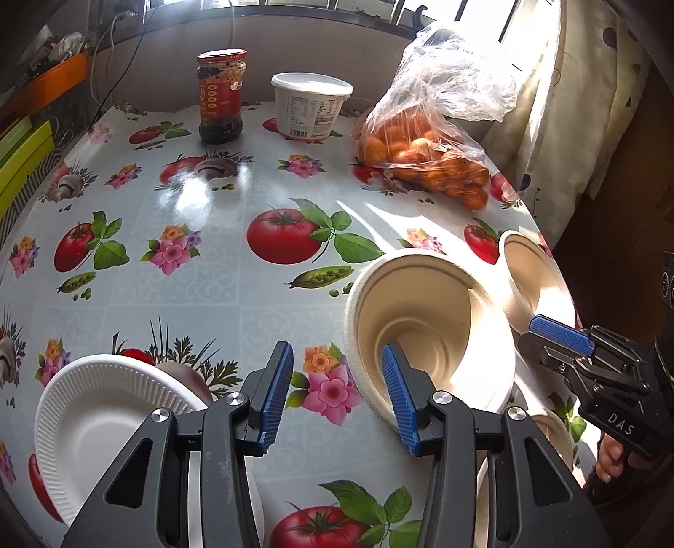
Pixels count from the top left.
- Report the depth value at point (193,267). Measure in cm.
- Roughly 19.3 cm.
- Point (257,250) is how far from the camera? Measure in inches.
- Around 8.5 in.
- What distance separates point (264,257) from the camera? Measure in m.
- About 0.213 m.
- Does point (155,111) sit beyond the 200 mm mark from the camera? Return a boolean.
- true
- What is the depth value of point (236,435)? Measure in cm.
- It's roughly 6.5 cm from the lens.
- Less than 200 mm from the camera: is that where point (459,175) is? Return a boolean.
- false
